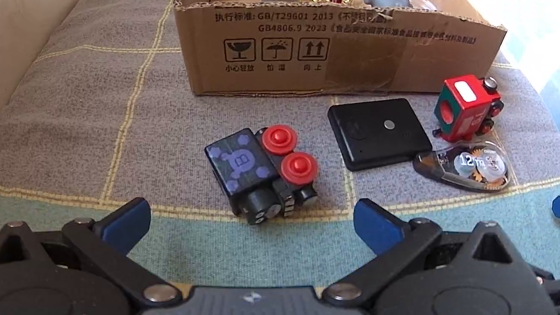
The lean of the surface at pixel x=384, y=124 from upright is 88°.
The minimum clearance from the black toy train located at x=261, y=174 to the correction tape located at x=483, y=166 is 0.075 m.
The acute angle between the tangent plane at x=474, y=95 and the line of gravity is 81°.
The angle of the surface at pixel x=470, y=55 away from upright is 0°.
